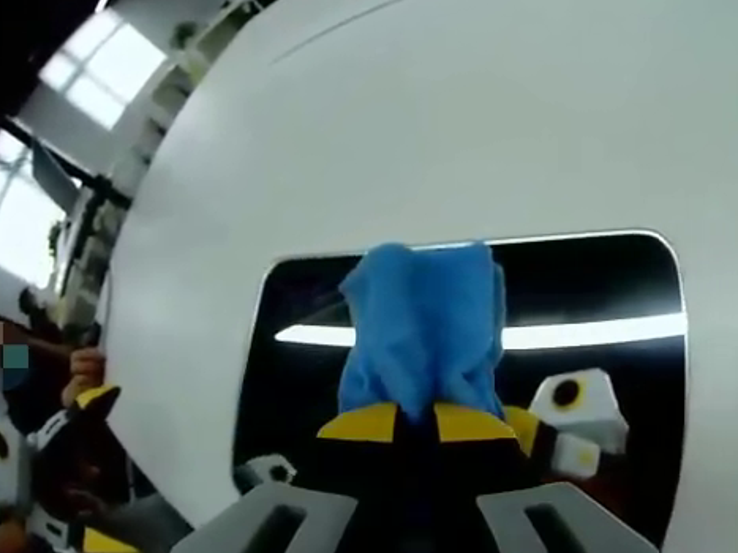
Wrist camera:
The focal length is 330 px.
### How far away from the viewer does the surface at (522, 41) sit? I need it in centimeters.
Depth: 18.3 centimeters.

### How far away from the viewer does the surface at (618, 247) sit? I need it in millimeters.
That's 110 millimeters.

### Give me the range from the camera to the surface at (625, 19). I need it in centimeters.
The camera is 13.8 centimeters from the surface at (625, 19).

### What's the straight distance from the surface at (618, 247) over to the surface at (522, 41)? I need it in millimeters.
roughly 179 millimeters

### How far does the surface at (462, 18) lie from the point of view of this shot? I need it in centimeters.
23.0 centimeters.

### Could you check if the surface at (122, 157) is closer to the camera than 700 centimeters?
Yes.

